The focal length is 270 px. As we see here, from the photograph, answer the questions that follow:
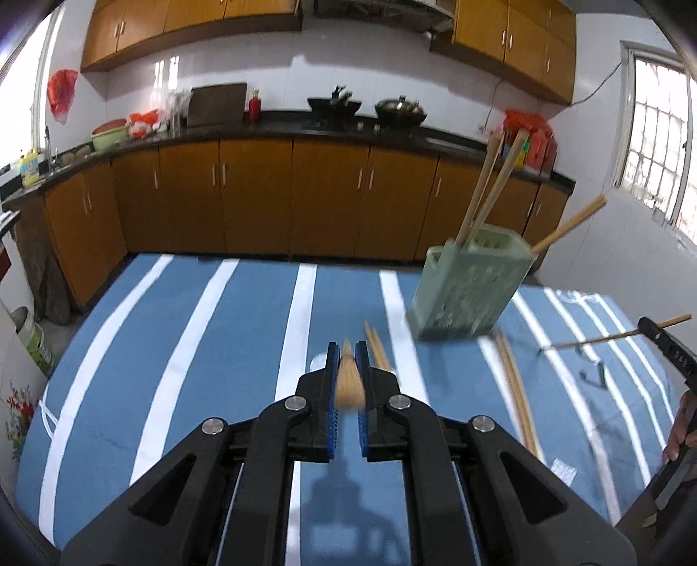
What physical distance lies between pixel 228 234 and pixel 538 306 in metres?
1.49

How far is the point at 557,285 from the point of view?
1629 millimetres

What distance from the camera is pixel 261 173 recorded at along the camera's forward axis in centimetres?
124.9

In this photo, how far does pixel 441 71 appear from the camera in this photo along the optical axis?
140.6cm

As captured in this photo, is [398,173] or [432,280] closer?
[432,280]

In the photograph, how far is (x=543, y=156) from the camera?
145.9 centimetres

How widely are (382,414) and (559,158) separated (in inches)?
95.65

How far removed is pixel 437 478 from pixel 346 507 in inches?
7.52

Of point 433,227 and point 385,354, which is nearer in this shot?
point 385,354

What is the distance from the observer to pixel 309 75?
1.39 meters

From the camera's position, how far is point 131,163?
1049 mm

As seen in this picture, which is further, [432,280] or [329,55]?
[329,55]

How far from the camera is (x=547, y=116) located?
1478 mm

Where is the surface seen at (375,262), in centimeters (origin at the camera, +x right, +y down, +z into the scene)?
(17.5, -12.5, 168.7)

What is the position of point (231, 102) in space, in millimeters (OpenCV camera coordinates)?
(-774, -1205, 1387)

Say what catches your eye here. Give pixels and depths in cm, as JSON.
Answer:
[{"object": "bench", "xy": [196, 348], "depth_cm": 27.8}, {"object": "green holder", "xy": [466, 292], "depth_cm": 29.4}]

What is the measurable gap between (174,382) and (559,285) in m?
2.29

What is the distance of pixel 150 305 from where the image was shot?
31.3 cm
